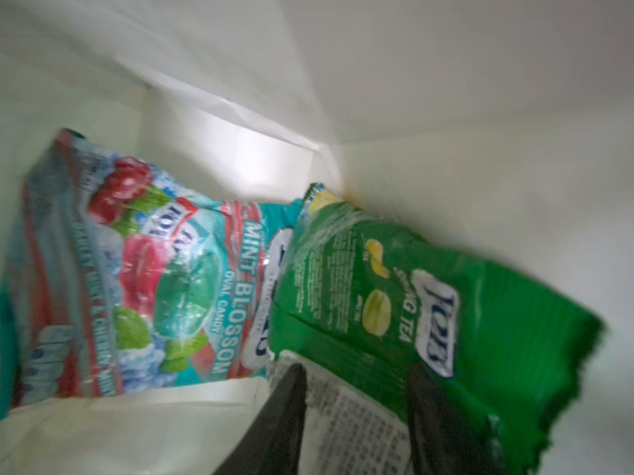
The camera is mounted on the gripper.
The teal packet seen at 130,268 lands on which side, right or left, if the image is flipped top-to-bottom? Left
Is the x-value of the teal packet seen at 130,268 larger than that of the green packet seen at 375,280 in the image? No
